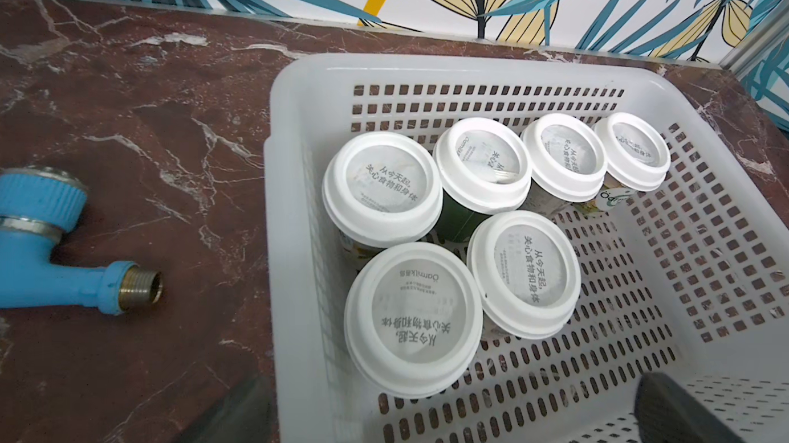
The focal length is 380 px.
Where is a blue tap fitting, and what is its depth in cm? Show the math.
Position in the image: (25, 259)
Endpoints: (21, 168), (34, 307)
Apparent size = sqrt((34 - 21)**2 + (307 - 168)**2) = 140 px
True size ~ 7.2 cm
Depth = focal length * true size / apparent size = 380 * 7.2 / 140 = 19.5 cm
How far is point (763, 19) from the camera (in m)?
0.669
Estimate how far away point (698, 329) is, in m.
0.326
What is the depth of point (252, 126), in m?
0.319
